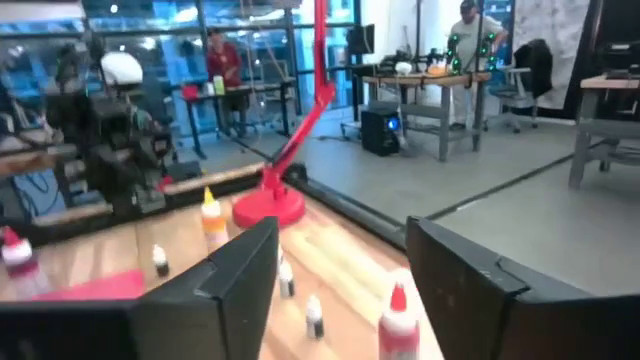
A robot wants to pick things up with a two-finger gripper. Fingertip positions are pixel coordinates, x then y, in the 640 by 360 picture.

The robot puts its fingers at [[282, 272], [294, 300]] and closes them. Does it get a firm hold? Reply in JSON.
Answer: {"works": true}

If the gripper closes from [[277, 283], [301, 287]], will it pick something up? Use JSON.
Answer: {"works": true}

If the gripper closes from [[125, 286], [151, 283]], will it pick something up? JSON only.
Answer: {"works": false, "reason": "misses"}

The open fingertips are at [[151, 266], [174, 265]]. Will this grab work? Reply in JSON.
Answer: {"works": true}

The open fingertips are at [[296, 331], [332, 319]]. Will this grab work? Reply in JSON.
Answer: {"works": true}

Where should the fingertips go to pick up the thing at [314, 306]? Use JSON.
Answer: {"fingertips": [[297, 328], [329, 318]]}

